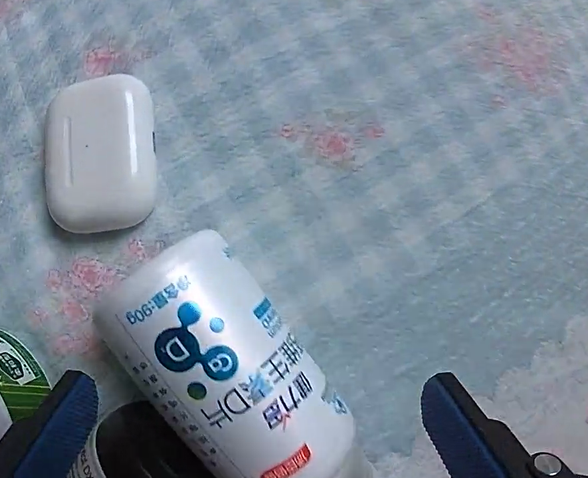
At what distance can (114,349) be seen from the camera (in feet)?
0.345

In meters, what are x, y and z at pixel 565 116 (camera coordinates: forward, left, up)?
(0.155, -0.129, 0.059)

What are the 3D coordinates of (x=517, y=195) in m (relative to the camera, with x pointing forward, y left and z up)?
(0.152, -0.094, 0.019)

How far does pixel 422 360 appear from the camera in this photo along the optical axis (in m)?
0.147

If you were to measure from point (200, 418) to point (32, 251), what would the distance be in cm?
9.9

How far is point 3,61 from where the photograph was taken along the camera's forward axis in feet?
0.461

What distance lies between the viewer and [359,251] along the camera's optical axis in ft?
0.484

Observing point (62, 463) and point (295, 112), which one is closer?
point (62, 463)

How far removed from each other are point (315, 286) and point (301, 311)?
0.010 m

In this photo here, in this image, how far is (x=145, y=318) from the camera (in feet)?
0.324

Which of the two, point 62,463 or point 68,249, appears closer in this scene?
point 62,463

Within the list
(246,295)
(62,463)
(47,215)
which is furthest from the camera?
(47,215)

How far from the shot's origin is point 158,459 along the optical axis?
104mm

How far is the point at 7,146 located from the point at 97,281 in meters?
0.074

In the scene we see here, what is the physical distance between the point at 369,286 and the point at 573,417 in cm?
12.8

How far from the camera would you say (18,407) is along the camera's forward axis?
10.8 cm

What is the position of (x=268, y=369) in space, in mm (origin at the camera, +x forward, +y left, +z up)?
(106, 7, -35)

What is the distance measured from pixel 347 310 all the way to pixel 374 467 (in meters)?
0.067

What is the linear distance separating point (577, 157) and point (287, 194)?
5.44 inches

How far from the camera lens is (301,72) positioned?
149 mm

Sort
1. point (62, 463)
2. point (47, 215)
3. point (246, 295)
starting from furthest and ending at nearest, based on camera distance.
point (47, 215) → point (246, 295) → point (62, 463)

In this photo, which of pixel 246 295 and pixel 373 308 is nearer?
pixel 246 295

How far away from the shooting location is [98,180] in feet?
0.418
